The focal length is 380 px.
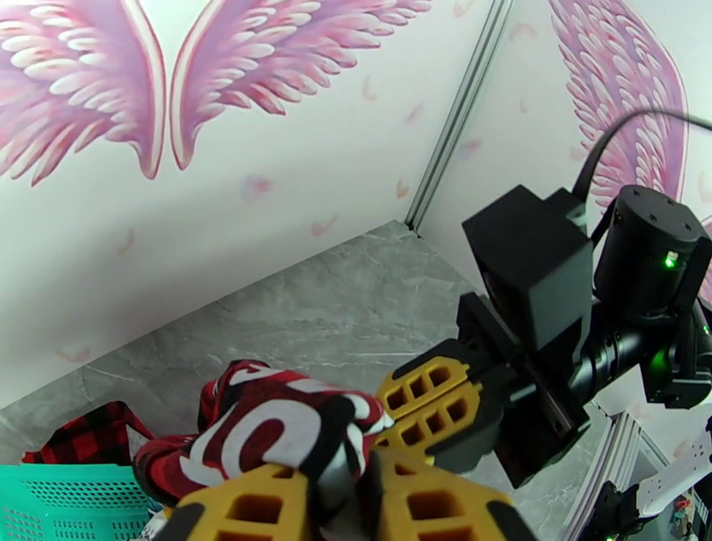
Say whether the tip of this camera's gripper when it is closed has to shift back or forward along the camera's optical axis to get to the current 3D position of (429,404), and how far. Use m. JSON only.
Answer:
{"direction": "forward", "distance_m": 0.079}

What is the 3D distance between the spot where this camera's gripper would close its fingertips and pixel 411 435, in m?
0.085

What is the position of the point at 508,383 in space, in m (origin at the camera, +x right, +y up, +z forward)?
(0.074, -0.048, 0.155)

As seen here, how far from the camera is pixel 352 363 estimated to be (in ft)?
1.931

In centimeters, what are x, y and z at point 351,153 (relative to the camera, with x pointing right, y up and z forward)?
(0.7, 20.7, 59.7)

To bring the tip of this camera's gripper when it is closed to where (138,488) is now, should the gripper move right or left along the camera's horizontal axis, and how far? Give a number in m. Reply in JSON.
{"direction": "left", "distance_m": 0.231}

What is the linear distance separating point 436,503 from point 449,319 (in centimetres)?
66.1

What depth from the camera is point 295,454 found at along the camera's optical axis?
0.077 metres

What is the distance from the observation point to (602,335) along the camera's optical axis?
172 millimetres

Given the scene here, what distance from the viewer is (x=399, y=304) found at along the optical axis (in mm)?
700

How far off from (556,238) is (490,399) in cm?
8.0

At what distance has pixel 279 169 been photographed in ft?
1.667

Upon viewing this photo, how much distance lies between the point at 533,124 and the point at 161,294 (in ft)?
2.387

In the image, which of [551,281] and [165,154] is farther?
[165,154]

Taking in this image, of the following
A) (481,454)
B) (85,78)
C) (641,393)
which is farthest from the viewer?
(641,393)

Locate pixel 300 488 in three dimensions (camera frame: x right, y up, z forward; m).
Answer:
(-0.010, -0.044, 0.069)

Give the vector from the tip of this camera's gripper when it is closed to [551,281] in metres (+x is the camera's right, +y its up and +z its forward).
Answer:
(0.063, 0.048, 0.016)

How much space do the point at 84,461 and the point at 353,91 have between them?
0.642 m

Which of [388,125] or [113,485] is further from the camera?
[388,125]

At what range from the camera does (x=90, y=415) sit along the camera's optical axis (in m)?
0.390

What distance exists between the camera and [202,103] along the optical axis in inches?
13.76

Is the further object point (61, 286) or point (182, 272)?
point (182, 272)

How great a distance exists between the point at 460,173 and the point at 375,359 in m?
0.458

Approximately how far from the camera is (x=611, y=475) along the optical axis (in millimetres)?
519

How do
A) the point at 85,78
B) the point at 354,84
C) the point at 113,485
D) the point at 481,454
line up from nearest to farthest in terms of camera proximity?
1. the point at 481,454
2. the point at 85,78
3. the point at 113,485
4. the point at 354,84

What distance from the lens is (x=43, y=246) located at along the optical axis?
299mm

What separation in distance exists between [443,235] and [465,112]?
30.6 centimetres
